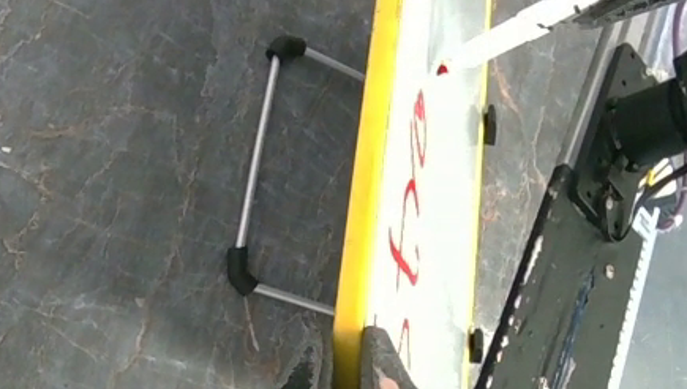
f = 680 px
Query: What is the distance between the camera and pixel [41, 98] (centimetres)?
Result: 32cm
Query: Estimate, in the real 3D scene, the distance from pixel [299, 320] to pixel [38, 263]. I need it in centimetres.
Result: 14cm
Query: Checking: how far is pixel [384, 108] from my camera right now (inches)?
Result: 7in
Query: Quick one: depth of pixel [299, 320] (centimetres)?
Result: 37cm
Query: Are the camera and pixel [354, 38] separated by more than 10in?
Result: yes
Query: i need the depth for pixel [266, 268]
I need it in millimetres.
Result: 368mm
